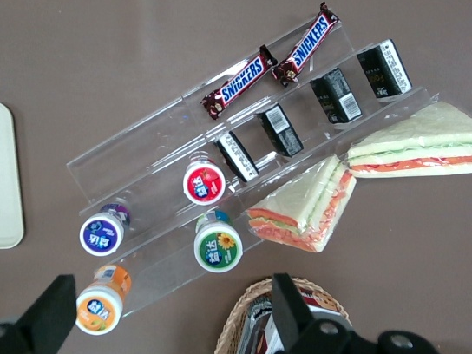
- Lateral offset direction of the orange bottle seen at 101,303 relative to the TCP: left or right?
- Left for the orange bottle seen at 101,303.
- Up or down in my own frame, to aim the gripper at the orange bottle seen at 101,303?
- To aim directly at the orange bottle seen at 101,303, the end effector must shift, in its own frame, down.
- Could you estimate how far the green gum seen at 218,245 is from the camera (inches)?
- The camera is 14.9 in from the green gum seen at 218,245.
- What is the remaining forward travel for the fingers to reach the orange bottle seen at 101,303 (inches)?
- 8.3 in from the fingertips.
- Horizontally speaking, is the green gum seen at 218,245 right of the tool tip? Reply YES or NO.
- YES
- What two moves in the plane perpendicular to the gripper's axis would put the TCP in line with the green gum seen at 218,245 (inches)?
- Aligning the claw with the green gum seen at 218,245 in the tool frame takes 1.2 in to the right and 2.7 in down.
